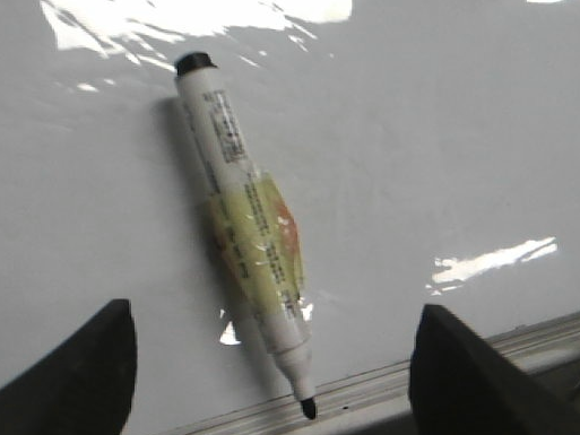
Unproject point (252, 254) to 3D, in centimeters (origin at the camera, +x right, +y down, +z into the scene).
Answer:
(-1.2, 1.2, 18.6)

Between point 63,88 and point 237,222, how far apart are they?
0.074m

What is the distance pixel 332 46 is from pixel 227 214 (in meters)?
0.083

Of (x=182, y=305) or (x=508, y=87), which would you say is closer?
(x=182, y=305)

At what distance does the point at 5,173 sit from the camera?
0.178 meters

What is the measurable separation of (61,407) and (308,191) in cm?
14.4

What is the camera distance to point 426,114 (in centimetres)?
23.2

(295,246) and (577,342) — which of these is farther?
(577,342)

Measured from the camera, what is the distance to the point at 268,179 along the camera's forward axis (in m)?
0.198

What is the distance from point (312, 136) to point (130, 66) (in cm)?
7.2

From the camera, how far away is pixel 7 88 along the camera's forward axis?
0.586 ft

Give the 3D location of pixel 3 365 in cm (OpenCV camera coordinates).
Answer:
(-8.9, 4.6, 17.6)

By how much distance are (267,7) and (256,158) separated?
0.059 metres

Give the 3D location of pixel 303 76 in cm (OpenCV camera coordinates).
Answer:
(0.5, -5.5, 21.4)

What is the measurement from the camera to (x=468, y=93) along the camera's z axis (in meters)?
0.239

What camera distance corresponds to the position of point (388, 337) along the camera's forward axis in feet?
0.724

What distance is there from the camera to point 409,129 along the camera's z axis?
0.228 m

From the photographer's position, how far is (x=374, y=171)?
0.729ft

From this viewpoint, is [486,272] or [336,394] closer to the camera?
[336,394]

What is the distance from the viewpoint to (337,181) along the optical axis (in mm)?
216

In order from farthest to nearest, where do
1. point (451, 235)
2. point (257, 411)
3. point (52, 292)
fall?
1. point (451, 235)
2. point (257, 411)
3. point (52, 292)

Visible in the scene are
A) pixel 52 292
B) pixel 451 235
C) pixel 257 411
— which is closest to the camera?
pixel 52 292

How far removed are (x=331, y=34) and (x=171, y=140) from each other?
78mm
